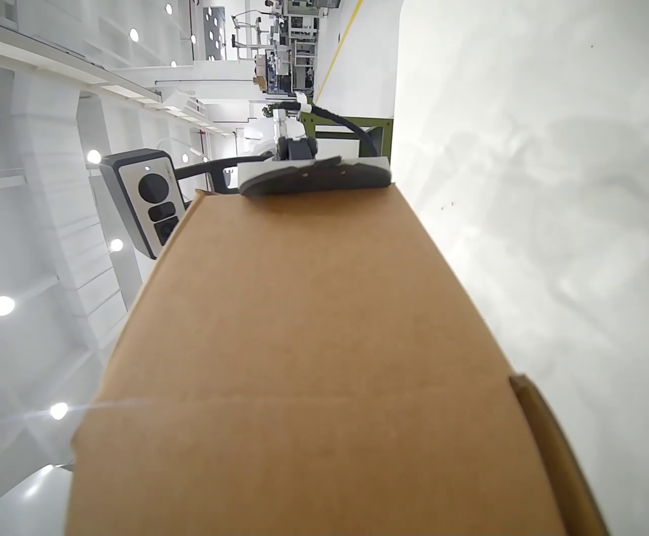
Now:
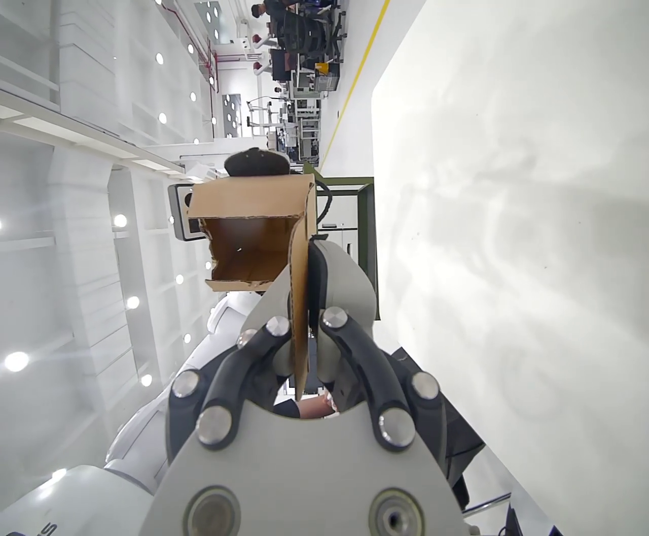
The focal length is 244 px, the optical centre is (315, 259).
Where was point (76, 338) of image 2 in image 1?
[62, 281]
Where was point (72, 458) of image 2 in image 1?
[71, 392]
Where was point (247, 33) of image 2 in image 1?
out of view
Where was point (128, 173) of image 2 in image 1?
[98, 102]
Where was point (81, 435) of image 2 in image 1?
[77, 373]
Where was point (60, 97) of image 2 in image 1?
[16, 12]
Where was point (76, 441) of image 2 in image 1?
[73, 378]
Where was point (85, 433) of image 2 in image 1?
[81, 370]
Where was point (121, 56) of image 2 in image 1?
out of view
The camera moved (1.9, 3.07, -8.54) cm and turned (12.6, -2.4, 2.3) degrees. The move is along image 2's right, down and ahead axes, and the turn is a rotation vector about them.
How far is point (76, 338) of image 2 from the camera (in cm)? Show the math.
In image 1: (62, 281)
Lens distortion: too large to triangulate
Depth by eye ≈ 330.9 cm
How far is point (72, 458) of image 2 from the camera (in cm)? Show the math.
In image 1: (71, 392)
Lens distortion: too large to triangulate
Depth by eye ≈ 301.2 cm
